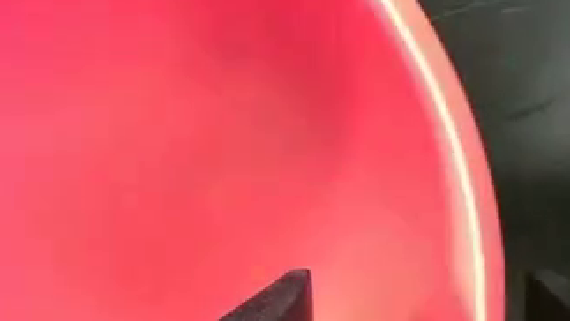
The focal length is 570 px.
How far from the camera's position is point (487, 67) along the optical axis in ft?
0.463

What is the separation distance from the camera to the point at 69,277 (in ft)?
0.487

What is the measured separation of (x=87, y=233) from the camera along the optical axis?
0.148 meters

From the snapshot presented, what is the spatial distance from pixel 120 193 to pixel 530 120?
104 mm

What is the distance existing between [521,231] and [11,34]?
0.131 meters

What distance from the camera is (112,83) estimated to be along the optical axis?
0.142 m

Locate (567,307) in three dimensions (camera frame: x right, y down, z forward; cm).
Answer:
(4.3, 2.2, 8.1)

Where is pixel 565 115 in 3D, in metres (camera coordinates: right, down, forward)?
(0.071, -0.012, 0.137)

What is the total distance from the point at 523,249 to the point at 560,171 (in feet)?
0.075

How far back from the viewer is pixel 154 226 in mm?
144

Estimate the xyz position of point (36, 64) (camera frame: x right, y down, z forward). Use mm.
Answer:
(-57, -22, 143)

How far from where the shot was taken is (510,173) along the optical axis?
143 mm

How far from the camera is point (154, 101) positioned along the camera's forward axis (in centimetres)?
14.1

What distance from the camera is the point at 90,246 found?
0.148 m

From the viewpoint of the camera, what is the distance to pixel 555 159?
139 mm
